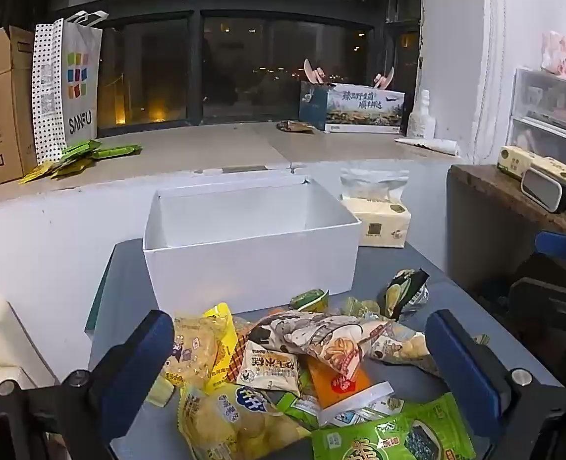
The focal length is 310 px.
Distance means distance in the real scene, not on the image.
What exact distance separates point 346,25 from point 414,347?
3.816ft

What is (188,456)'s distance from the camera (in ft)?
0.736

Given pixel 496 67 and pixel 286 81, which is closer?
pixel 496 67

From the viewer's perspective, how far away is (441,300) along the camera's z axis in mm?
432

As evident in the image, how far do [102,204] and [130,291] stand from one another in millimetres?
202

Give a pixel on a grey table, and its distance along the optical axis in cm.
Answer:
(135, 277), 46.9 cm

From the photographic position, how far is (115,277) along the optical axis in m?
0.465

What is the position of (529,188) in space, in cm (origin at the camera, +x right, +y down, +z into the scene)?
(58.6, -9.7, 54.9)

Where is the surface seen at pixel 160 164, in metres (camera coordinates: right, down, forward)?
(-0.257, -0.134, 0.591)

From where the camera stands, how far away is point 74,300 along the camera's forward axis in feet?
1.932

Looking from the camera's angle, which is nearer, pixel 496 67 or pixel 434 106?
pixel 496 67

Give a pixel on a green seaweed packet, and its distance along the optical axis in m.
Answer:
(390, 451), 0.209 m

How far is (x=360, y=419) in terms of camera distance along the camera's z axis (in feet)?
0.833

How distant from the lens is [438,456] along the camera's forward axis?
0.191 metres

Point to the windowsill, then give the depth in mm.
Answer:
[189,148], 704 mm

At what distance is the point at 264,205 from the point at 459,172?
21.16 inches

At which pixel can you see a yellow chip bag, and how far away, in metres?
(229, 421), 0.218 metres

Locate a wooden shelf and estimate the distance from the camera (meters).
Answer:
(516, 198), 0.545 meters

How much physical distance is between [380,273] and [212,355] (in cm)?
31.6

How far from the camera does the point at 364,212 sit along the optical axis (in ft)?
1.763

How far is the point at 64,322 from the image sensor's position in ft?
1.992

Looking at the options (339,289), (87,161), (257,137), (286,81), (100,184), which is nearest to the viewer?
(339,289)

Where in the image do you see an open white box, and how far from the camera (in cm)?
[249, 248], 36.4 cm
